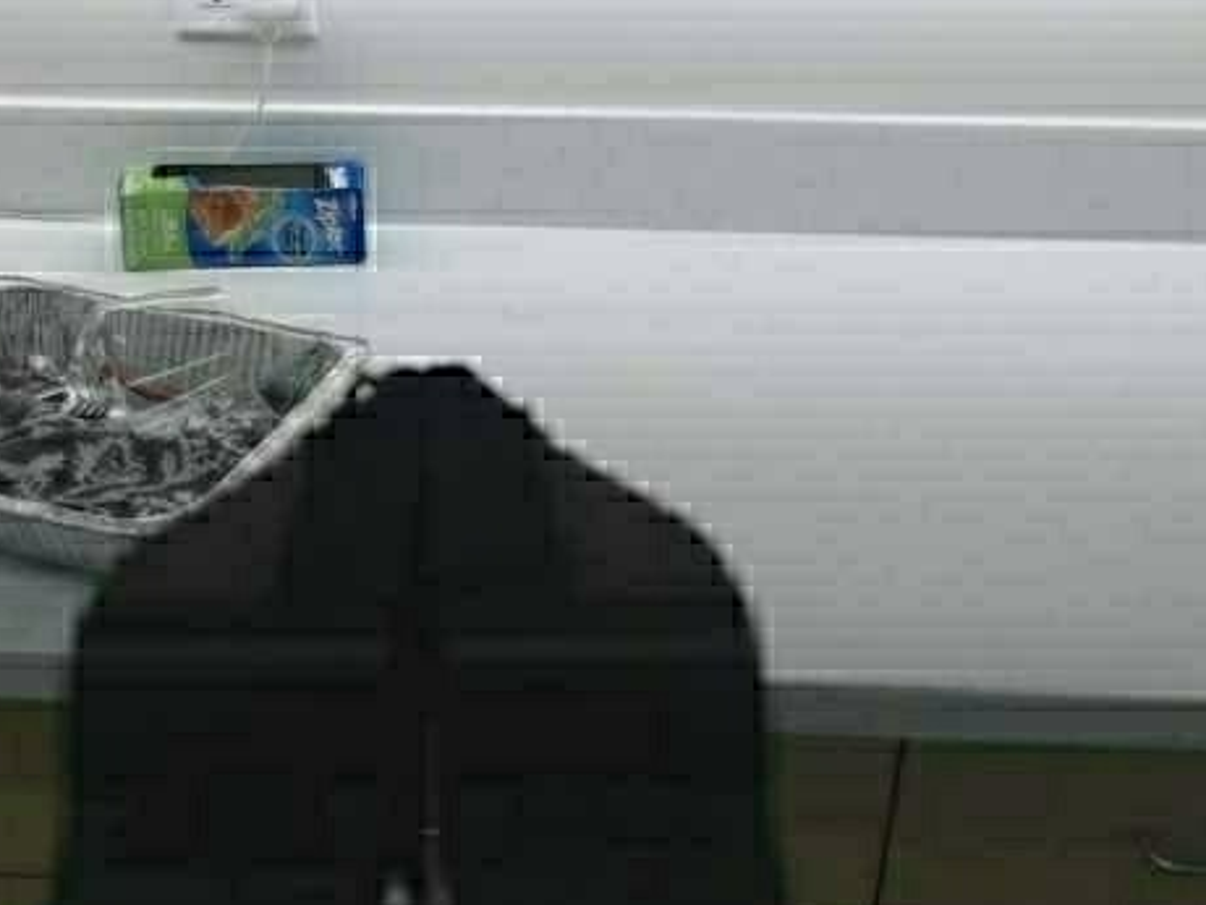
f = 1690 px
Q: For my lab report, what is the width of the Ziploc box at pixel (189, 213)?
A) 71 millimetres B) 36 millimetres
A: A)
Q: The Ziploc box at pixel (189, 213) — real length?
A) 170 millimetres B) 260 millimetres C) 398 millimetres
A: A)
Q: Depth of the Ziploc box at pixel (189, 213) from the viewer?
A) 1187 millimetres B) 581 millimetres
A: A)
